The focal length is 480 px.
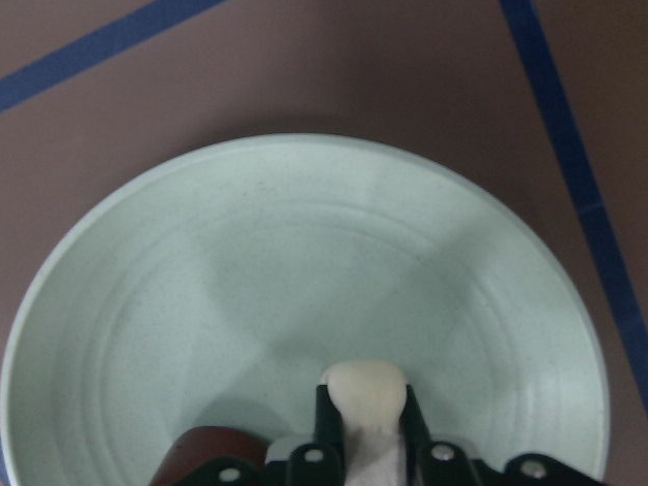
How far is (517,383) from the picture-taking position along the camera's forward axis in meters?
0.17

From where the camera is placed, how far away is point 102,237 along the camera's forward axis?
0.498 feet

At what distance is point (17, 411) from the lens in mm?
159

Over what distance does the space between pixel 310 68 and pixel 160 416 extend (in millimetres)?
138

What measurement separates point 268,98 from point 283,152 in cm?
2.7

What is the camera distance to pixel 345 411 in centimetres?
13.9

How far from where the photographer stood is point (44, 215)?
0.562 feet

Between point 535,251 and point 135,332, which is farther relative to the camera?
point 135,332

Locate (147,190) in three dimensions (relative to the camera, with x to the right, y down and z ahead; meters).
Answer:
(-0.054, -0.016, 0.147)

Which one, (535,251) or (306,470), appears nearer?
(306,470)

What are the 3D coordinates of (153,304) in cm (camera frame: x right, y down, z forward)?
(-6.1, 2.2, 17.2)

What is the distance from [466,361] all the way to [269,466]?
3.41 inches

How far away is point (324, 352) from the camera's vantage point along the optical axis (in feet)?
0.57

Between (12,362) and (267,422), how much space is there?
0.289 feet

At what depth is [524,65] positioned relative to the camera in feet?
0.52

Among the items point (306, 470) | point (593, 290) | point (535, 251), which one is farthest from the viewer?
point (593, 290)

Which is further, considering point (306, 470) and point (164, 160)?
point (164, 160)

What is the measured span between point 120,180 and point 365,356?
10.8cm

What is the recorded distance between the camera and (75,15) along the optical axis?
6.26 inches

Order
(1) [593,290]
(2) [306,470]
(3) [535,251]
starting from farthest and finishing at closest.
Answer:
(1) [593,290] → (3) [535,251] → (2) [306,470]

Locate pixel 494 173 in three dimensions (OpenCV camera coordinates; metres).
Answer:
(0.059, -0.024, 0.165)

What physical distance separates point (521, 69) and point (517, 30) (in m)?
0.01

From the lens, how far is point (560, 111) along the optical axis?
0.16 m
